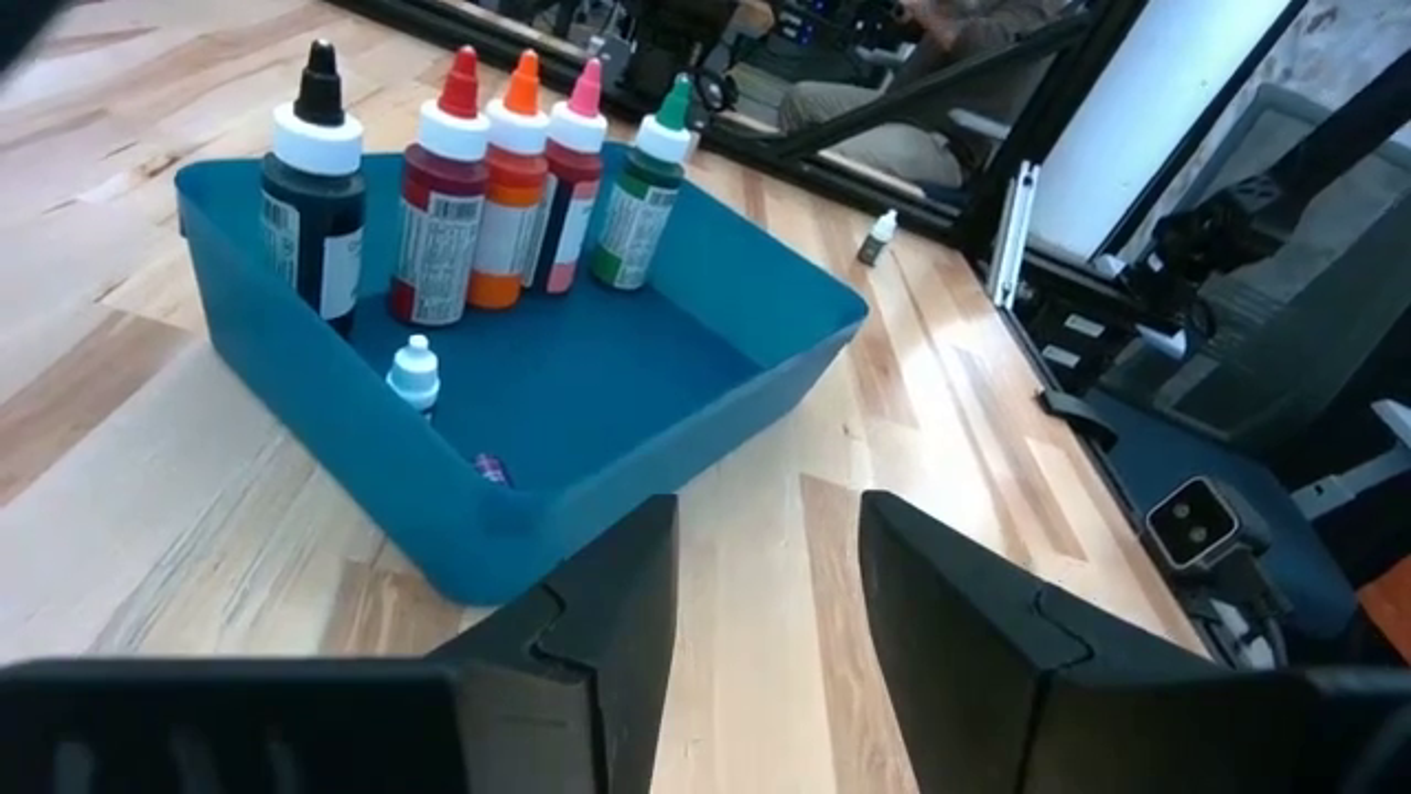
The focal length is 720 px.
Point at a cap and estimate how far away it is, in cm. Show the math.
Position in the image: (413, 376)
Edge pixels: (398, 354), (438, 389)
Size in the image = √((438 − 398)² + (389 − 354)²) = 53 px
True size ≈ 1.8 cm
Depth = focal length × true size / size in the image = 720 × 1.8 / 53 = 24.5 cm
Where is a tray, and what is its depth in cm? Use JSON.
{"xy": [609, 384], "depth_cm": 35.7}
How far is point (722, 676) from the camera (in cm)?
25.2
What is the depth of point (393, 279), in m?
0.324
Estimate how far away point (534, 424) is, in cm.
31.3
